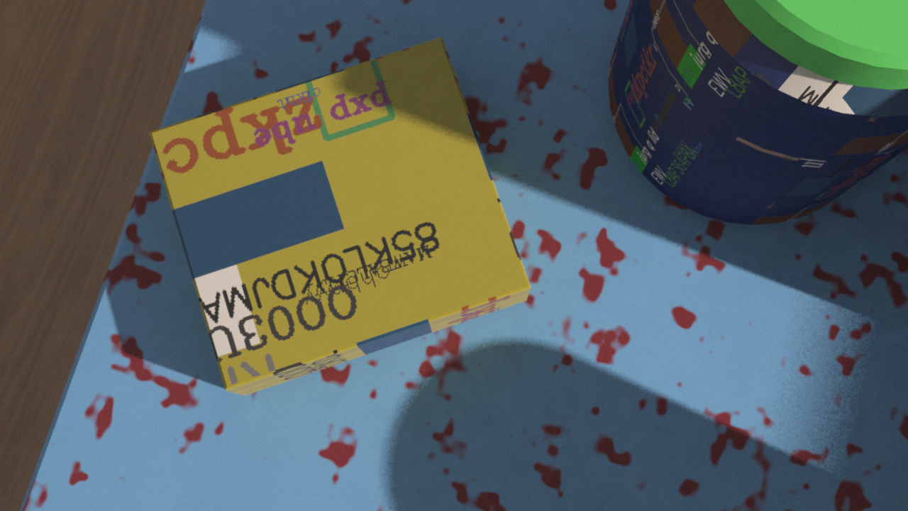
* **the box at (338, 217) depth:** 31.1 cm.
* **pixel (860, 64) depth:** 21.0 cm.
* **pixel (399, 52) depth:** 31.9 cm.
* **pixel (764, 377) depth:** 32.7 cm.
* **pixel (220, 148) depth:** 31.5 cm.
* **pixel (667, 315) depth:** 33.1 cm.
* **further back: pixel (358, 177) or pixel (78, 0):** Pixel (78, 0).
